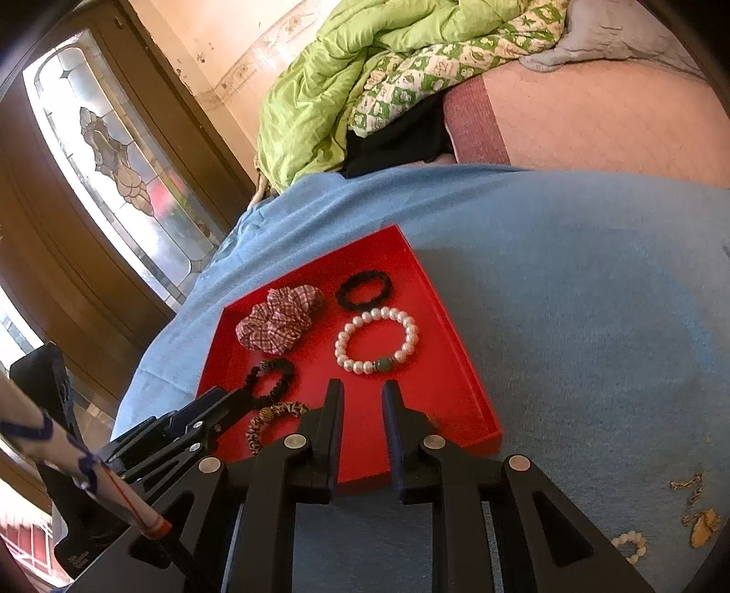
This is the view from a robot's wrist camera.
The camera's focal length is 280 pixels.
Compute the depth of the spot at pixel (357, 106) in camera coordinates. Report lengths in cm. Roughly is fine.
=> approximately 46 cm
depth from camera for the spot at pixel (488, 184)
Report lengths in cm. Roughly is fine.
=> approximately 34 cm
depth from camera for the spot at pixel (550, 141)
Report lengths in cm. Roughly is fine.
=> approximately 29 cm
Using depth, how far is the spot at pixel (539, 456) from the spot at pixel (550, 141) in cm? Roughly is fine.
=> approximately 44 cm
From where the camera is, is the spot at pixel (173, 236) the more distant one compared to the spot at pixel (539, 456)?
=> yep
